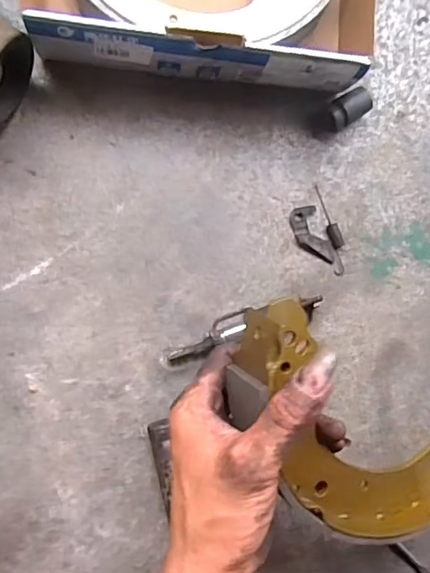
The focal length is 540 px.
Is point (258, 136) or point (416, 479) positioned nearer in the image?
point (416, 479)

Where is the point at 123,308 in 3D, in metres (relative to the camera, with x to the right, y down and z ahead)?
(-0.071, 0.018, 0.425)

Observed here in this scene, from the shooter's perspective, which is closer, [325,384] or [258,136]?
[325,384]

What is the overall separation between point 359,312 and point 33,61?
0.323 metres

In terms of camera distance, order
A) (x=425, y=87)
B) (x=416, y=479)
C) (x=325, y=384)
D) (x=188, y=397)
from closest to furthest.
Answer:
1. (x=325, y=384)
2. (x=188, y=397)
3. (x=416, y=479)
4. (x=425, y=87)

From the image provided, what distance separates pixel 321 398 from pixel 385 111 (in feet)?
0.972

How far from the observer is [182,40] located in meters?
0.374

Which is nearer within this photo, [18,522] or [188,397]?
[188,397]

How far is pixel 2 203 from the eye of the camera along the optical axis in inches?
16.41

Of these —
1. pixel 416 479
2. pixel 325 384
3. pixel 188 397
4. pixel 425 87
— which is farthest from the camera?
pixel 425 87

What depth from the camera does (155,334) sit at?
1.404 feet

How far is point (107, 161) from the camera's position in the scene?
427 millimetres

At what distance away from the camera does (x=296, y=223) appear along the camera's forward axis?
0.443m

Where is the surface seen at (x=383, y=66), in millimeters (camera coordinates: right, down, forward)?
(144, -188, 461)

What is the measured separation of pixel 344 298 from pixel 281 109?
166 mm

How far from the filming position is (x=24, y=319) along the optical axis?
1.371 feet

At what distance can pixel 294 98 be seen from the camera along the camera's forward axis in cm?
45.1

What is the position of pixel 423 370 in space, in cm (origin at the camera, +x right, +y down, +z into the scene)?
(18.0, 7.2, 45.7)

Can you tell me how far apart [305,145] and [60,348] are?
257 millimetres

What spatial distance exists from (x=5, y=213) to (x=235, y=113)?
19.8 cm

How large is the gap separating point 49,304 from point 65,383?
0.203 feet

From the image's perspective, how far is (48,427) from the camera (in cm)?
41.4

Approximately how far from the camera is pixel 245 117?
1.467ft
